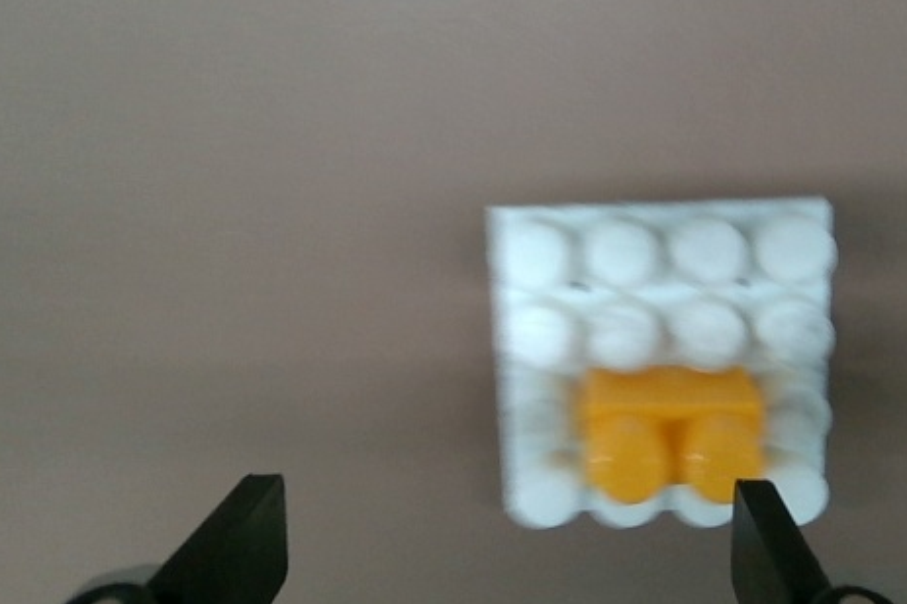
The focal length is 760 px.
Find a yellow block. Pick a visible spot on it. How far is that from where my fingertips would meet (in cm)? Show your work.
Where the fingertips would meet: pixel (512, 495), depth ≈ 16.4 cm
Yellow block: pixel (670, 430), depth ≈ 26.1 cm
Ahead = object depth - fingertip depth = 26.1 - 16.4 = 9.7 cm
Right of the fingertips ≈ 4.8 cm
Down from the fingertips ≈ 1.4 cm
Straight-line distance = √(ahead² + right² + down²) = √(9.7² + 4.8² + 1.4²) = 10.9 cm
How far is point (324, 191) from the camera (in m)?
0.299
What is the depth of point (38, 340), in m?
0.317
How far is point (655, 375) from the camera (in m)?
0.279
